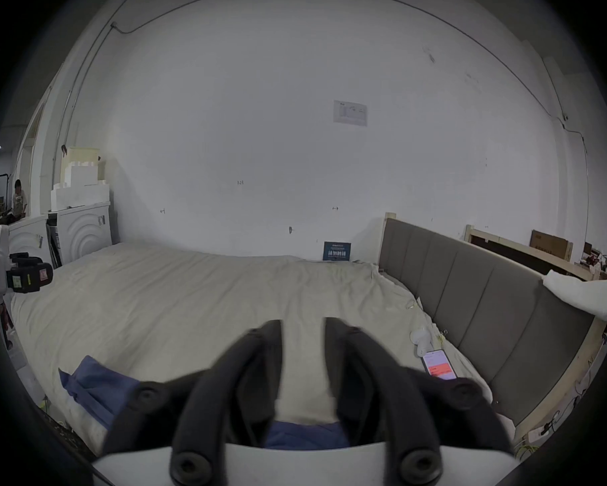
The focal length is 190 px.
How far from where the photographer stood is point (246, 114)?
3.264ft

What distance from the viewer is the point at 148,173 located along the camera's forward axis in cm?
106.7

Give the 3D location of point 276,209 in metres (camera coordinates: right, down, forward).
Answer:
(-0.169, -0.208, 1.153)

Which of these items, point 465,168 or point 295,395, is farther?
point 465,168

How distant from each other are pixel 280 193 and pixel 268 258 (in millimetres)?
402

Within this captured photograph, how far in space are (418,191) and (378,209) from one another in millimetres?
336

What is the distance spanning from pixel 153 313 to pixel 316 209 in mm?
1000

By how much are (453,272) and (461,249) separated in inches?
3.00

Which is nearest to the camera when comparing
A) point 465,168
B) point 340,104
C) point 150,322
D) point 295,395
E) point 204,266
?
point 295,395

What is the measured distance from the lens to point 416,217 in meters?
1.164

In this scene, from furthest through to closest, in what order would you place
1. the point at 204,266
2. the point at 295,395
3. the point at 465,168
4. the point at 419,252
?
the point at 465,168
the point at 204,266
the point at 419,252
the point at 295,395

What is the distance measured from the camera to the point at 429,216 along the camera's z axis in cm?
116.1

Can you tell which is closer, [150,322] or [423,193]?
[150,322]

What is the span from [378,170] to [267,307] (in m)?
1.019

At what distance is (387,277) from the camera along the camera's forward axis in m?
0.870

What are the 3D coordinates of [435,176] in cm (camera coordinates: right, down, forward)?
(94.7, -47.4, 108.7)

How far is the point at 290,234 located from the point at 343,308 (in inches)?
25.85

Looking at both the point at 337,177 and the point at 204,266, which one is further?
the point at 337,177

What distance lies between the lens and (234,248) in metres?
1.208

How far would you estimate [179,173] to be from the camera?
1.080m

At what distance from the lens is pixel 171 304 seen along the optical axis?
555 millimetres

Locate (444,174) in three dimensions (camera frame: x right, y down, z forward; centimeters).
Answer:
(103.5, -50.0, 107.9)

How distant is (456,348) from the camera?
37.1cm
